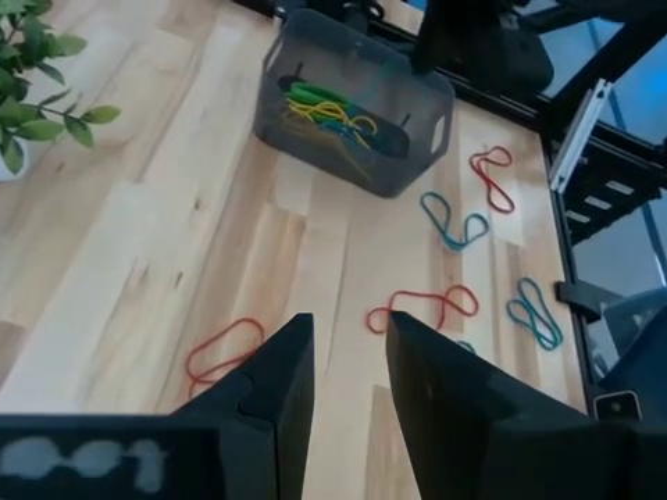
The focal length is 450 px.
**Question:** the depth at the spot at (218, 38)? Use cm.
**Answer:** 54 centimeters

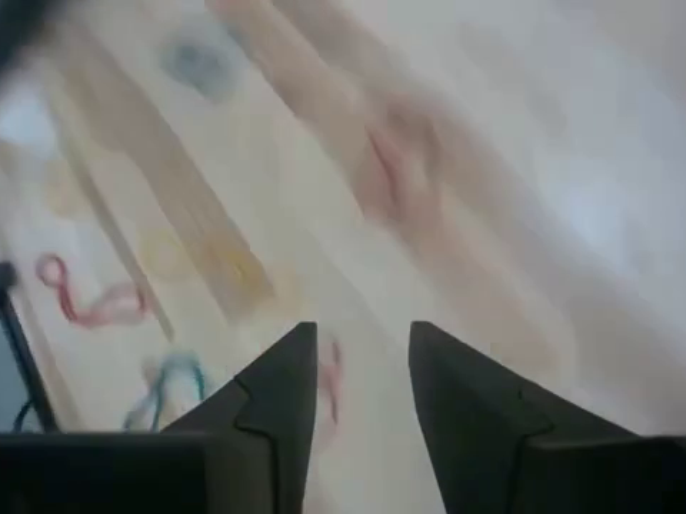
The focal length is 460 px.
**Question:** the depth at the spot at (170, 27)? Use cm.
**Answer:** 41 centimeters

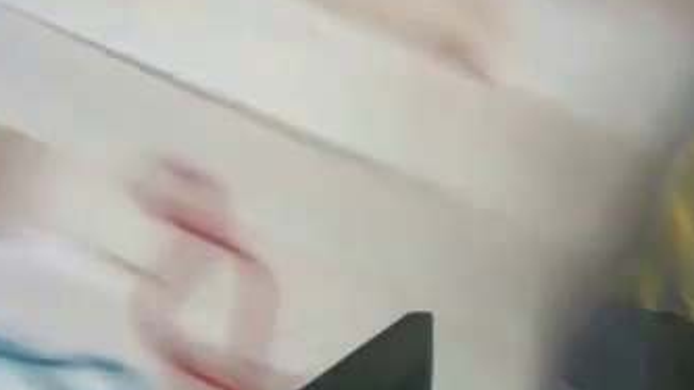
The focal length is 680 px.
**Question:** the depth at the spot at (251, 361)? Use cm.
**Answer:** 28 centimeters

